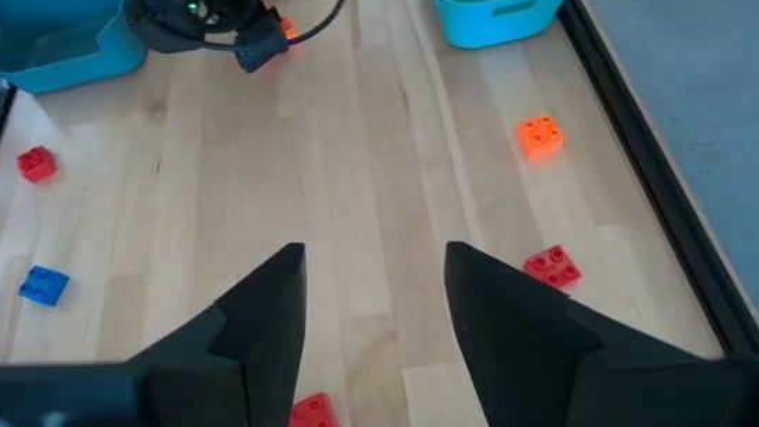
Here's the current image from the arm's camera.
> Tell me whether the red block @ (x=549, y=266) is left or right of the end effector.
right
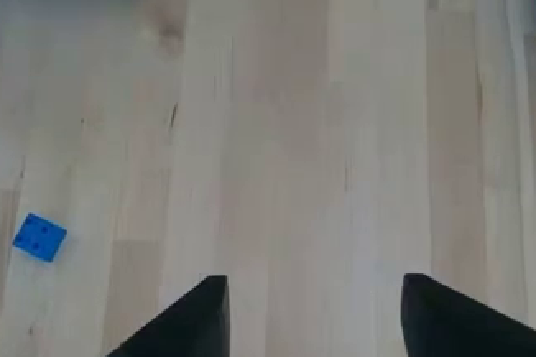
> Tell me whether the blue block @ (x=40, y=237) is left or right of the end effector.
left
